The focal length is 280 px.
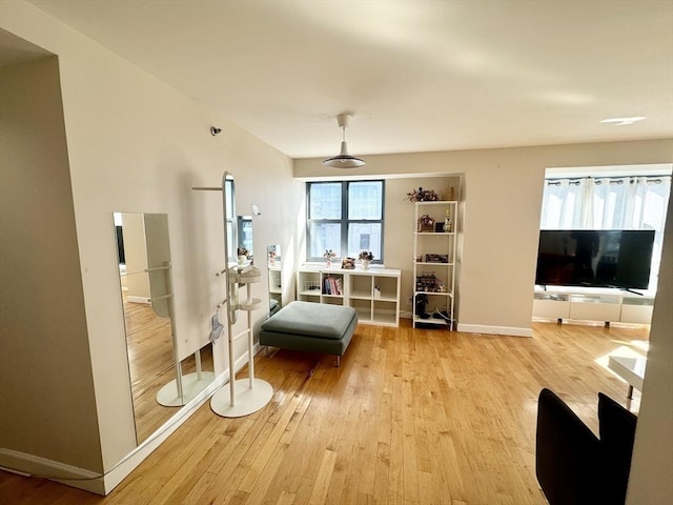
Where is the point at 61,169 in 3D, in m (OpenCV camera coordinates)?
(-1.30, -0.39, 1.31)

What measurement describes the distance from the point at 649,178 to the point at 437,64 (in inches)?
174

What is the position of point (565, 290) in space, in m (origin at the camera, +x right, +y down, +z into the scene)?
(3.29, 0.55, 3.99)

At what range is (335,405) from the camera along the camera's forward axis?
222 cm

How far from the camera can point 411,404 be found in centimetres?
225

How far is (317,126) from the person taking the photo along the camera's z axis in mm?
2627

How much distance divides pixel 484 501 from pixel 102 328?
2214mm

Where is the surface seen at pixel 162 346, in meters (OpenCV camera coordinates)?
(-1.17, 0.64, 1.87)

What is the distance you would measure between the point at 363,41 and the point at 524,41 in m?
0.80

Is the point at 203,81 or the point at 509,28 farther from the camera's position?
the point at 203,81

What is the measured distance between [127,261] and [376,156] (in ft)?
10.1

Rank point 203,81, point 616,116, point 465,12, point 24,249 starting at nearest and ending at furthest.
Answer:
point 465,12, point 24,249, point 203,81, point 616,116

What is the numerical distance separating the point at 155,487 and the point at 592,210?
5701 millimetres

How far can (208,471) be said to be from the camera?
1.63 metres

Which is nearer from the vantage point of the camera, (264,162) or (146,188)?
(146,188)

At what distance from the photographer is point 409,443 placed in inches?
72.8

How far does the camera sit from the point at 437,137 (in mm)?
2973

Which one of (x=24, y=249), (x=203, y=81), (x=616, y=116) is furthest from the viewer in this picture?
(x=616, y=116)

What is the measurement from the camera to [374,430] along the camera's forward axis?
1957 millimetres

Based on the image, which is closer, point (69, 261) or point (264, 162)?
point (69, 261)

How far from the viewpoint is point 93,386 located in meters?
1.44

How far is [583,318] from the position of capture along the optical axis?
3.94 m

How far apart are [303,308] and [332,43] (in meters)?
2.63
